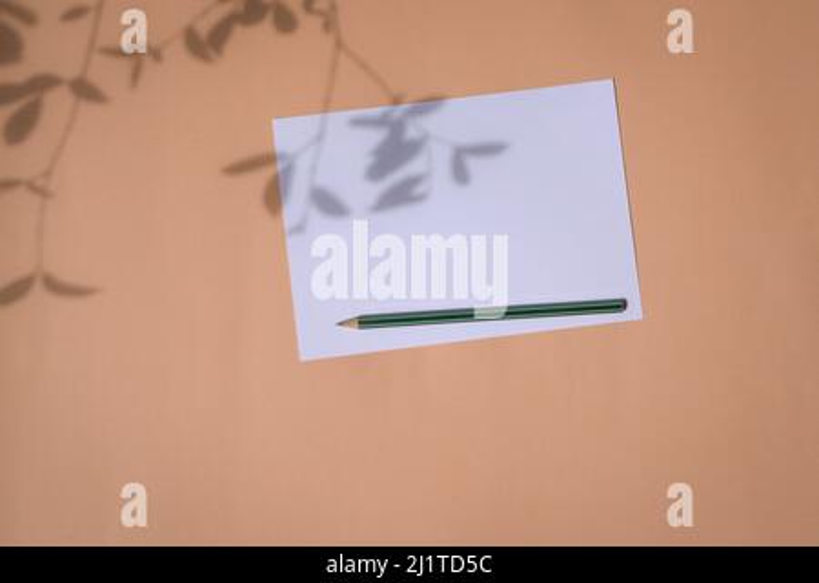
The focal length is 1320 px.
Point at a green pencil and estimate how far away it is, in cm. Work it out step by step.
Location: (474, 316)
Edges: (339, 323), (626, 305)
Size in the image = sqrt((626 - 339)^2 + (323 - 305)^2) = 288 px
True size: about 17.5 cm
Depth = focal length * true size / size in the image = 1320 * 17.5 / 288 = 80.2 cm
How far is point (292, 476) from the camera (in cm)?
80.2
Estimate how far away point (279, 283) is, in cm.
80.7
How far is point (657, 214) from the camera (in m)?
0.798
